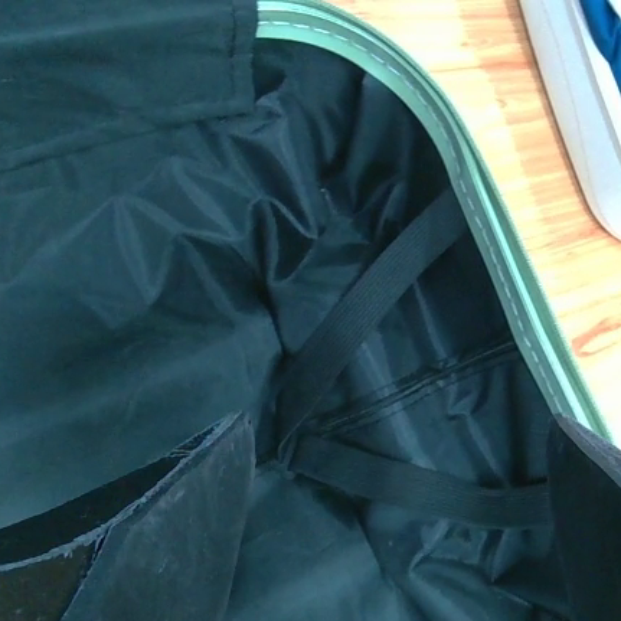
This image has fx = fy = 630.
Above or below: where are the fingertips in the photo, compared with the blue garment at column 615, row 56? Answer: below
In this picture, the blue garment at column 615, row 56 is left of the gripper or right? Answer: right
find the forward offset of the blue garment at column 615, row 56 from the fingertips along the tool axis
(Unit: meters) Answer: 0.337
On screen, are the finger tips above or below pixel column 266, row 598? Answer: above
